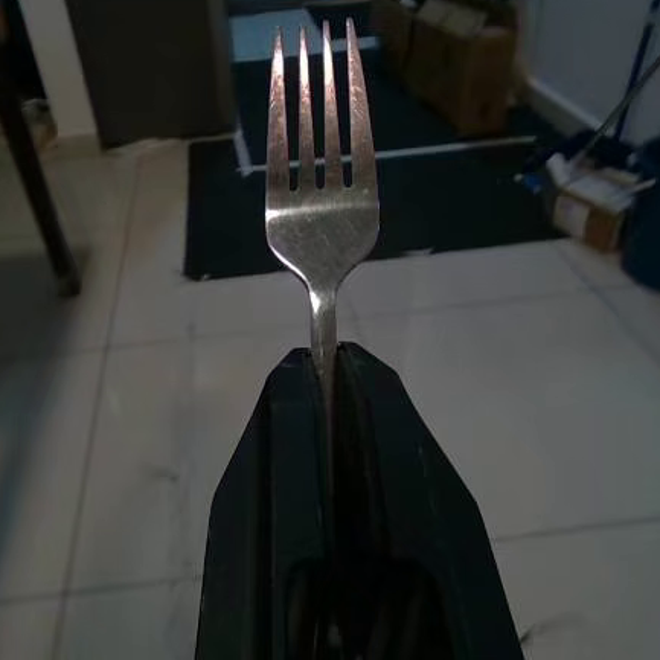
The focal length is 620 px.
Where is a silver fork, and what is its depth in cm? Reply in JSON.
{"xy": [322, 229], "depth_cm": 11.9}
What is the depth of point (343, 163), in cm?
13.9
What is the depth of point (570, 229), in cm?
144.4
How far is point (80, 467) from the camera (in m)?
1.049
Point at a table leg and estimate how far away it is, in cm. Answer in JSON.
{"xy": [0, 84], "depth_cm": 118.4}
